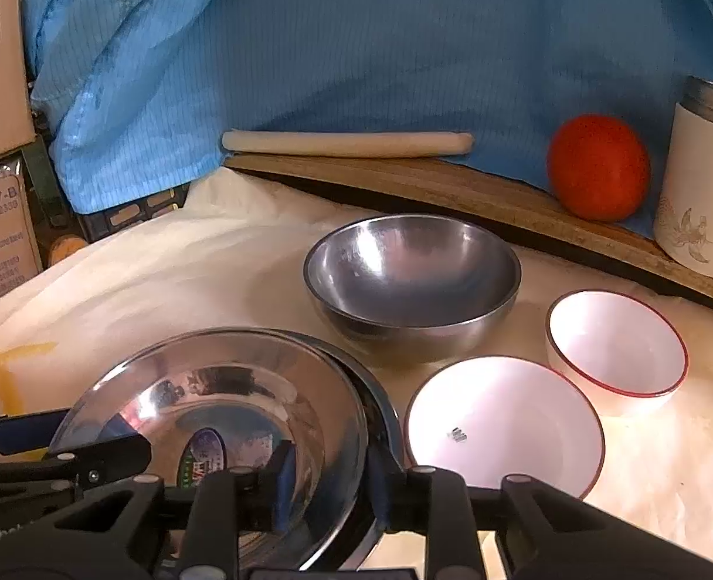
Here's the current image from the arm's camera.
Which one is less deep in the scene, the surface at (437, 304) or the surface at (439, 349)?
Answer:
the surface at (439, 349)
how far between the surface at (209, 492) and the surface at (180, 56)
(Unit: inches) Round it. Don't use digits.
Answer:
sixteen inches
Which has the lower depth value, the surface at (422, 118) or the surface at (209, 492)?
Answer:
the surface at (209, 492)
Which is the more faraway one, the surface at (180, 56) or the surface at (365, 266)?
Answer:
the surface at (180, 56)
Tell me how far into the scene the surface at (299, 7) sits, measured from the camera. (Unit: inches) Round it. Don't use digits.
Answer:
thirteen inches
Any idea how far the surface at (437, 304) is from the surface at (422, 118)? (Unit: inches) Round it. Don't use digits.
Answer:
seven inches
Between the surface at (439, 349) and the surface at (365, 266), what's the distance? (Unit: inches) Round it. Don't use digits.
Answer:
four inches
